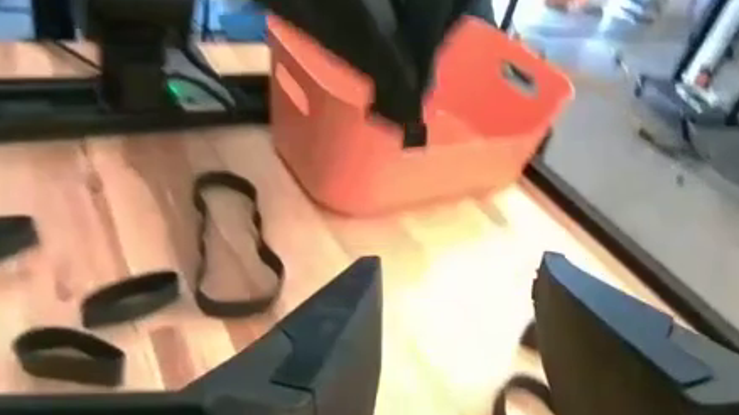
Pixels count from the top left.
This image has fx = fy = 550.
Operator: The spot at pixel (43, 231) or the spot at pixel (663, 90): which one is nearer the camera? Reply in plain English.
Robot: The closer one is the spot at pixel (43, 231).
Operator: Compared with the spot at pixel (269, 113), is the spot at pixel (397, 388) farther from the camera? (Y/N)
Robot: N
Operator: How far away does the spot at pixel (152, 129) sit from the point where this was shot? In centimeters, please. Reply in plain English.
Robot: Its depth is about 51.0 centimeters.
